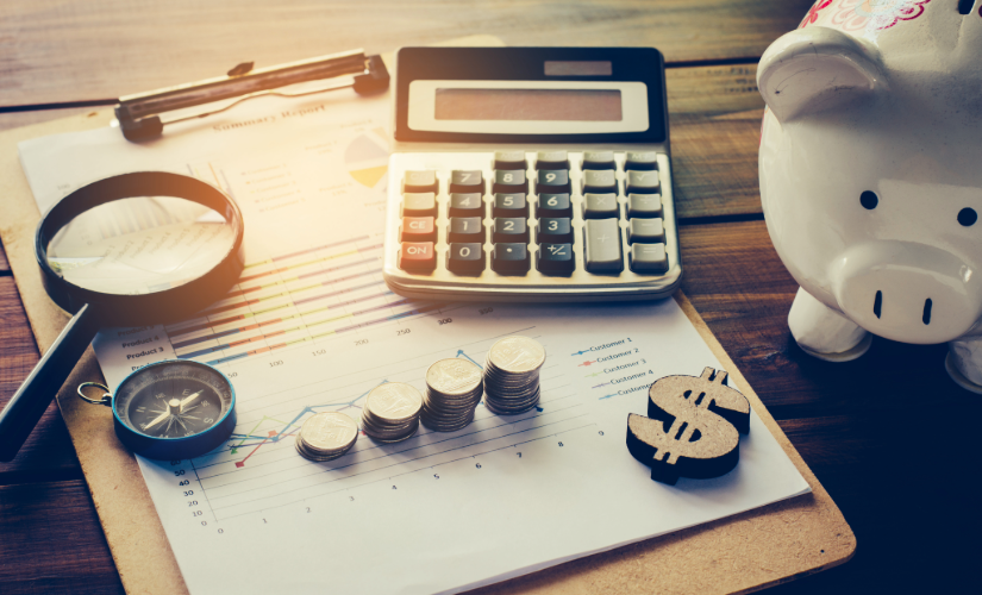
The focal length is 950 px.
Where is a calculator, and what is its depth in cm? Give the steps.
Pixel: (531, 176)
Edges: (391, 167), (671, 186)
Apparent span = sqrt((671 - 391)^2 + (186 - 167)^2) = 281 px
True span: about 11.2 cm
Distance from the camera = focal length * true span / apparent span = 950 * 11.2 / 281 = 37.9 cm
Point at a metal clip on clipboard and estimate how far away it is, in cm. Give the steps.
Pixel: (244, 88)
Edges: (116, 114), (385, 64)
Apparent span = sqrt((385 - 116)^2 + (114 - 64)^2) = 274 px
True span: about 12.4 cm
Distance from the camera = focal length * true span / apparent span = 950 * 12.4 / 274 = 43.0 cm
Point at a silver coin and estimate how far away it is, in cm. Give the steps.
Pixel: (517, 355)
Edges: (488, 354), (544, 355)
Apparent span = sqrt((544 - 488)^2 + (355 - 354)^2) = 56 px
True span: about 1.9 cm
Distance from the camera = focal length * true span / apparent span = 950 * 1.9 / 56 = 32.2 cm
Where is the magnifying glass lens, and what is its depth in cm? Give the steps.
Pixel: (141, 244)
Edges: (48, 256), (236, 232)
Apparent span = sqrt((236 - 48)^2 + (256 - 232)^2) = 190 px
True span: about 7.5 cm
Distance from the camera = focal length * true span / apparent span = 950 * 7.5 / 190 = 37.5 cm
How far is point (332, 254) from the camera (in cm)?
38.1
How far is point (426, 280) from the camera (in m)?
0.35
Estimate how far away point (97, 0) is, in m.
0.49
